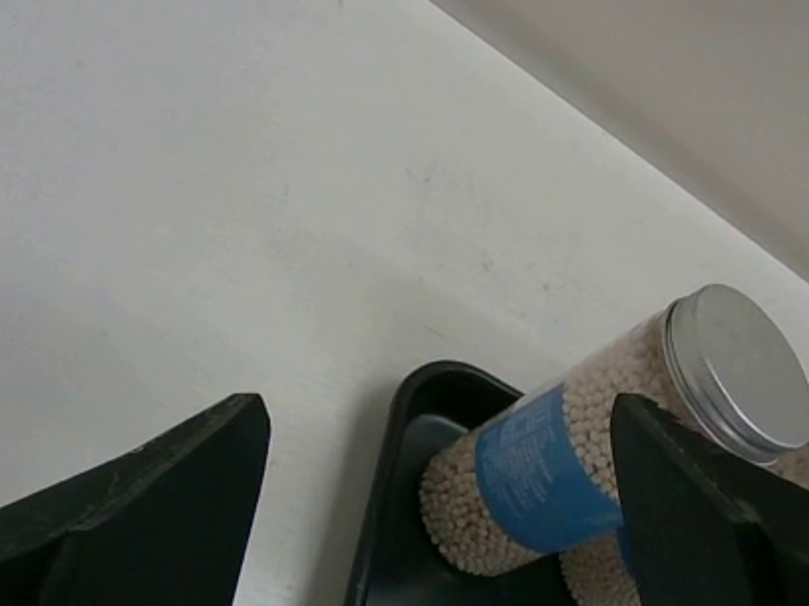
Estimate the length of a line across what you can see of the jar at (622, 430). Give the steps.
True size ≈ 15.4 cm
Edges: (428, 528), (789, 347)
Apparent size = √((789 − 428)² + (528 − 347)²) = 404 px
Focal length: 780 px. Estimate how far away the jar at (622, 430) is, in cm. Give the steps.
Distance from the camera = focal length × true size / apparent size = 780 × 15.4 / 404 = 29.7 cm
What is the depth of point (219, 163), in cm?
35.0
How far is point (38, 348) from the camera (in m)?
0.262
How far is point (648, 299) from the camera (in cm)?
51.8
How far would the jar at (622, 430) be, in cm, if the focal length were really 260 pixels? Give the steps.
Distance from the camera = focal length × true size / apparent size = 260 × 15.4 / 404 = 9.9 cm
